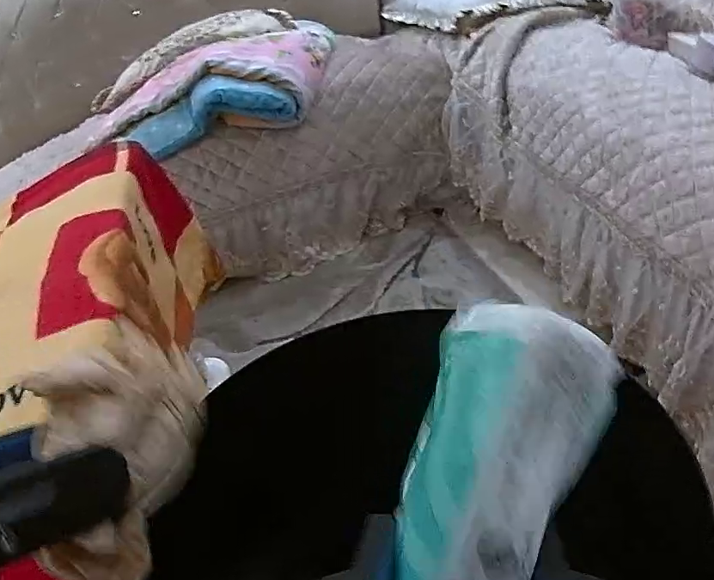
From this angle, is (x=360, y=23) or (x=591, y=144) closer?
(x=591, y=144)

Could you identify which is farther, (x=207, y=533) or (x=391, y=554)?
(x=207, y=533)

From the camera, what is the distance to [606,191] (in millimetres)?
671

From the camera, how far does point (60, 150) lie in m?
1.151

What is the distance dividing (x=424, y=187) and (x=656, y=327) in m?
0.670

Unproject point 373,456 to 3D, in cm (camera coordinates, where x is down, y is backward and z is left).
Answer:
(7.4, -22.7, -0.6)

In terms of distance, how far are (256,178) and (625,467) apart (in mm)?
974

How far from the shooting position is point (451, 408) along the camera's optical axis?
99 millimetres

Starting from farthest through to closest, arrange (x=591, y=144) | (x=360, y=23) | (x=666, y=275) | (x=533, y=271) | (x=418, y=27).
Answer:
1. (x=360, y=23)
2. (x=418, y=27)
3. (x=533, y=271)
4. (x=591, y=144)
5. (x=666, y=275)

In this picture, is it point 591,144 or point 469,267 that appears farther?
point 469,267

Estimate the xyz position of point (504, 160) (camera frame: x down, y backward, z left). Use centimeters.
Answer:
(-25.3, -96.0, -26.8)

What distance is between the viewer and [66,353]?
9.49 inches

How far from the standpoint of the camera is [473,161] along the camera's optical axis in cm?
105.5

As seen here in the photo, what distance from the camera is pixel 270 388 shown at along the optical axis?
0.725ft

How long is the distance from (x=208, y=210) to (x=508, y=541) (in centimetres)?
104.4

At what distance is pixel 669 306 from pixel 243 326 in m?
0.782

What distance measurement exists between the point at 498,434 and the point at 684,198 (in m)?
0.565

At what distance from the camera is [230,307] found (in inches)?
43.63

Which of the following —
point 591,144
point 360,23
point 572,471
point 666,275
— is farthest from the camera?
point 360,23

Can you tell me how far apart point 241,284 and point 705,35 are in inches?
40.18

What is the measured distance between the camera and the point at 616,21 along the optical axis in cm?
92.3

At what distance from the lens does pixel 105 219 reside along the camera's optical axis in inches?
14.92

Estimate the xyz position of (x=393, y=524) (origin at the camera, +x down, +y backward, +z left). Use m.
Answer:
(0.049, -0.105, -0.007)
